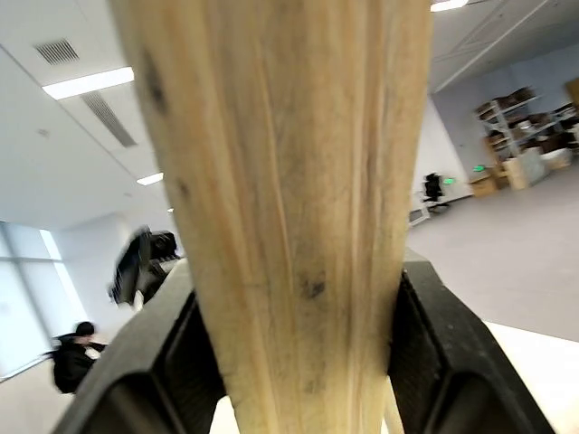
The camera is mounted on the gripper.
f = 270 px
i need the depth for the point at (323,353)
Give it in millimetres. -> 66 mm, roughly.
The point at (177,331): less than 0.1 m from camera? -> yep
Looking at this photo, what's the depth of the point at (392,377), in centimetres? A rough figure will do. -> Roughly 7 cm.
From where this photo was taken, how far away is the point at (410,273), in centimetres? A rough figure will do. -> Maybe 7 cm.
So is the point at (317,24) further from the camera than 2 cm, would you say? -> yep
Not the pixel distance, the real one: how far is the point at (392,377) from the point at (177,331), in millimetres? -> About 55 mm, straight-line.
